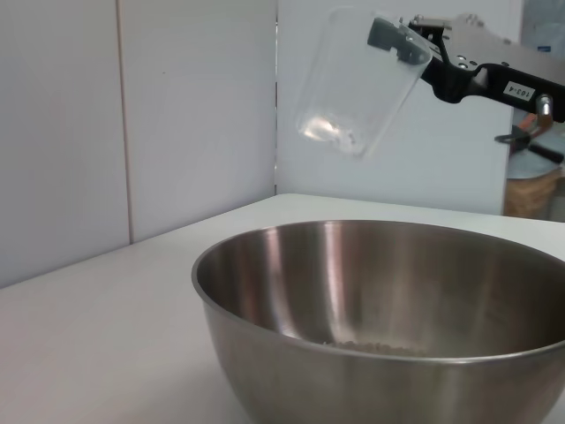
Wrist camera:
<question>What's the straight distance from the bowl near (x=353, y=283) over to point (x=517, y=280)?
Options: 11.5 cm | 32.7 cm | 55.2 cm | 19.4 cm</question>
<answer>11.5 cm</answer>
<question>Could you estimate how far the bowl near (x=353, y=283) is from the camera?
Options: 23.6 cm | 40.6 cm</question>
<answer>40.6 cm</answer>
<question>I want to know how far point (x=160, y=390) is from point (x=241, y=366).
Options: 21.8 cm | 40.9 cm | 77.0 cm | 11.6 cm</question>
<answer>11.6 cm</answer>
